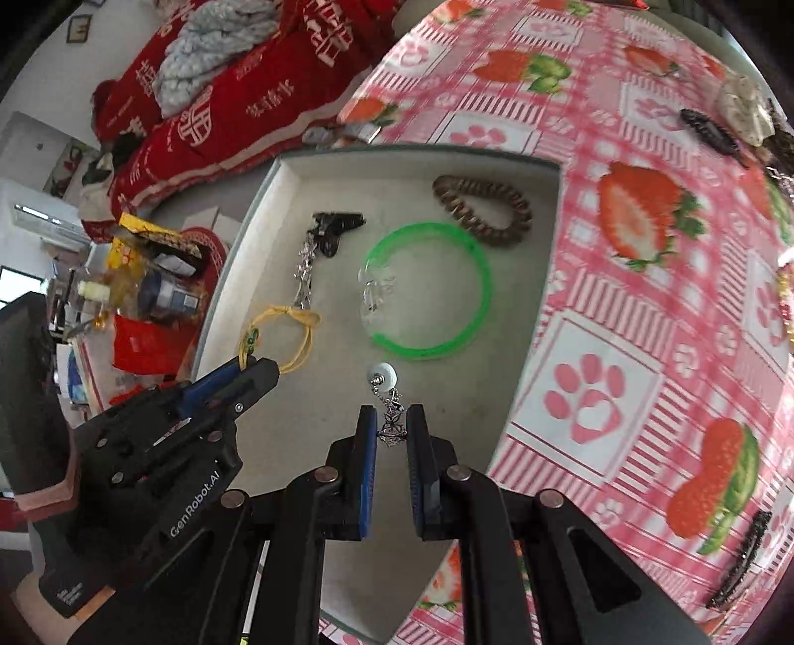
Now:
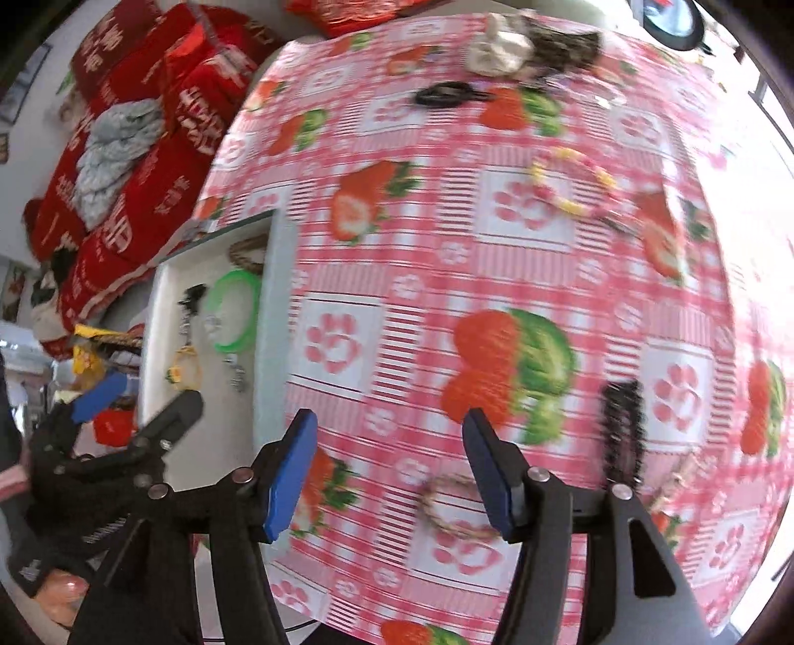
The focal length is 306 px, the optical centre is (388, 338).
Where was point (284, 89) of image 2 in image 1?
[482, 16]
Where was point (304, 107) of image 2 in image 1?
[524, 46]
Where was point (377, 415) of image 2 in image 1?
[607, 507]
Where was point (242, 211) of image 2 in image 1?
[437, 132]
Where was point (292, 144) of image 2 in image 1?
[520, 81]
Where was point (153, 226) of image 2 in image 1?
[238, 126]
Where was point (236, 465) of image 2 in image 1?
hidden
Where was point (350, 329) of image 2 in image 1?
[617, 390]
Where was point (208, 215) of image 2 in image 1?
[364, 118]
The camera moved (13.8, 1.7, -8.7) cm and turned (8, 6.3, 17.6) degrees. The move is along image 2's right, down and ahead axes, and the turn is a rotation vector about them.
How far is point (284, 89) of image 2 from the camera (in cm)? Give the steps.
In image 1: (482, 16)
Lens distortion: too large to triangulate
Depth by eye ≈ 35.0 cm
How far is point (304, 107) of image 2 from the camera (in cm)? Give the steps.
In image 1: (524, 46)
Lens distortion: too large to triangulate
Depth by eye ≈ 31.3 cm
